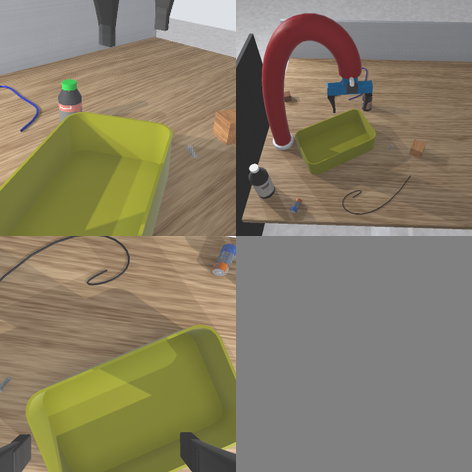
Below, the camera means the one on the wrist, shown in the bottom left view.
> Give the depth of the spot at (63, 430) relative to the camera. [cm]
Seen from the camera, the spot at (63, 430) lies at a depth of 40.1 centimetres.
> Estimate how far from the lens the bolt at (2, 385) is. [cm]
The camera is separated from the bolt at (2, 385) by 38.7 centimetres.
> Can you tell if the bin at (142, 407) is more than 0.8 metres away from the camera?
no
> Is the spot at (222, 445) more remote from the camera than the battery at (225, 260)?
no
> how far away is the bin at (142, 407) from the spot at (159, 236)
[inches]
distance from the spot at (159, 236) to the bin at (142, 407) is roughly 12.7 inches
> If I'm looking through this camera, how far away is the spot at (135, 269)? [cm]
The estimated depth of the spot at (135, 269) from the camera is 41.9 centimetres.
